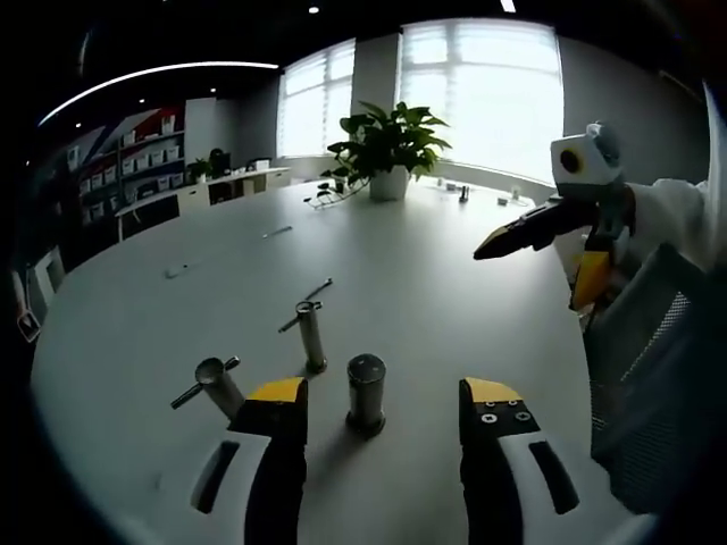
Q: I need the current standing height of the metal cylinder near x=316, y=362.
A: 2.5 inches.
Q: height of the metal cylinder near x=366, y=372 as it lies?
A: 2.6 inches.
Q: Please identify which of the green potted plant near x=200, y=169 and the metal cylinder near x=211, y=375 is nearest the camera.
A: The metal cylinder.
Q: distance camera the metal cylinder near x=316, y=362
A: 7.2 inches.
